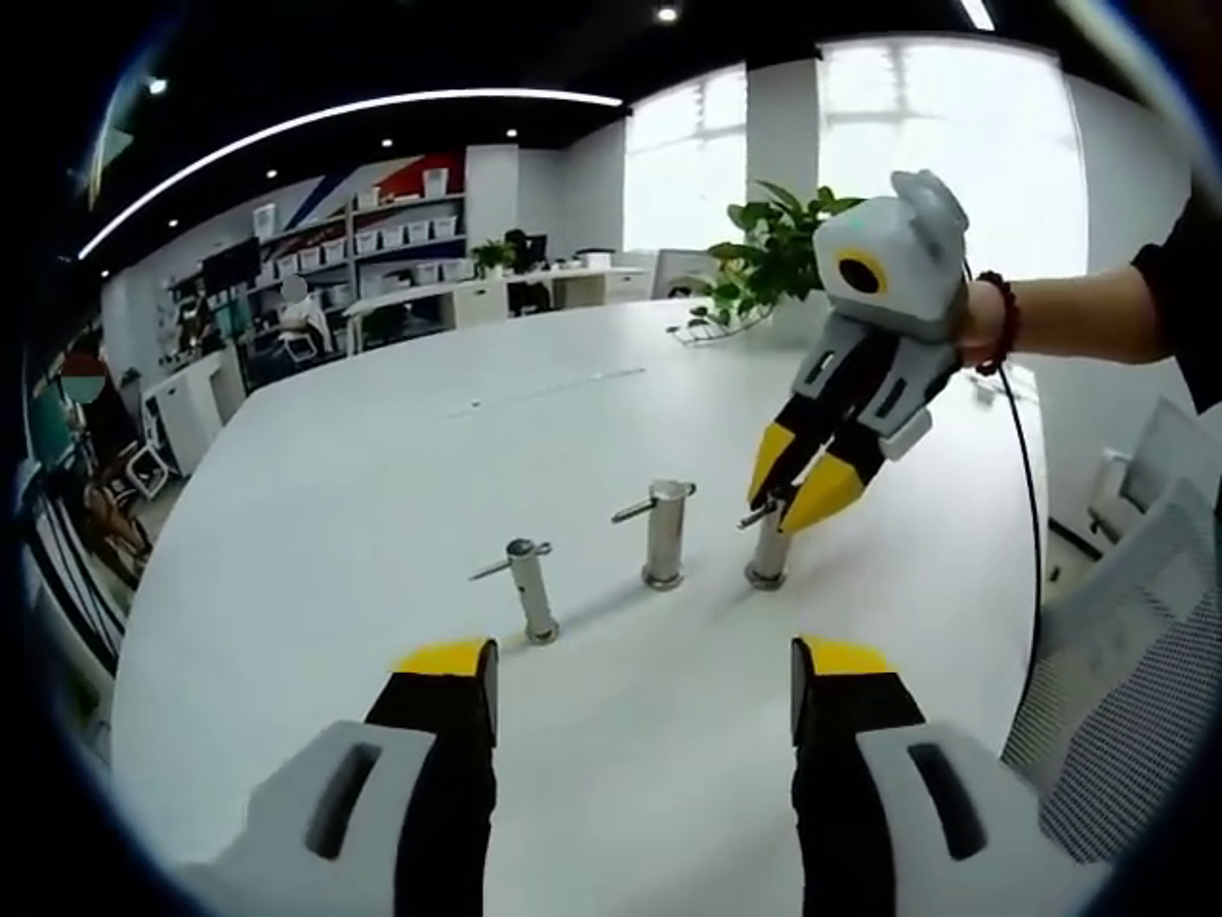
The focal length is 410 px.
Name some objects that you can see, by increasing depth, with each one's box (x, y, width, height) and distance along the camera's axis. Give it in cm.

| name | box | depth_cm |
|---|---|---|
| green potted plant | [687, 181, 176, 155] | 69.8 |
| white cabinet | [445, 281, 63, 48] | 255.9 |
| white desk | [344, 267, 305, 88] | 256.4 |
| green potted plant | [472, 239, 42, 38] | 286.5 |
| white storage bin | [355, 231, 23, 23] | 339.8 |
| white storage bin | [422, 168, 27, 31] | 358.5 |
| white storage bin | [407, 220, 23, 25] | 371.9 |
| white storage bin | [432, 216, 26, 23] | 391.0 |
| white storage bin | [412, 262, 27, 23] | 397.2 |
| white storage bin | [441, 258, 31, 25] | 408.7 |

